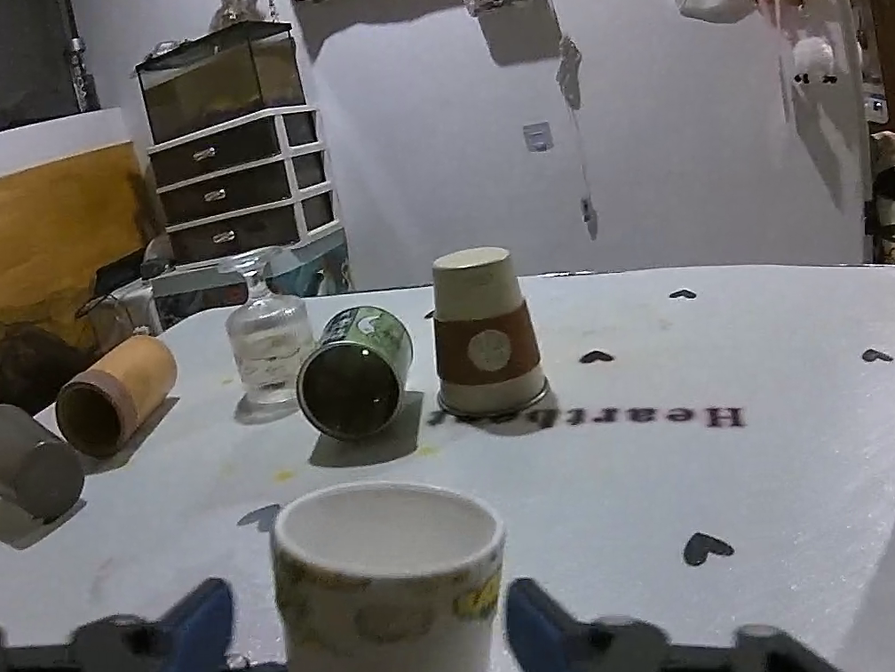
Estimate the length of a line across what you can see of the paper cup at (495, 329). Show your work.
Actual size ≈ 6.7 cm
Edges: (435, 337), (532, 325)
Apparent size = √((532 − 435)² + (337 − 325)²) = 98 px
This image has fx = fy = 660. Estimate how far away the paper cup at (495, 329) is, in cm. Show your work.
Depth = focal length × actual size ÷ apparent size = 660 × 6.7 ÷ 98 = 45.1 cm
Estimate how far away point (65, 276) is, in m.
1.365
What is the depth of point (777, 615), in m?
0.229
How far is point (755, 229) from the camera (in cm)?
108.4
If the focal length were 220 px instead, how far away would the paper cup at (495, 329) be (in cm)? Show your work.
Depth = focal length × actual size ÷ apparent size = 220 × 6.7 ÷ 98 = 15.0 cm
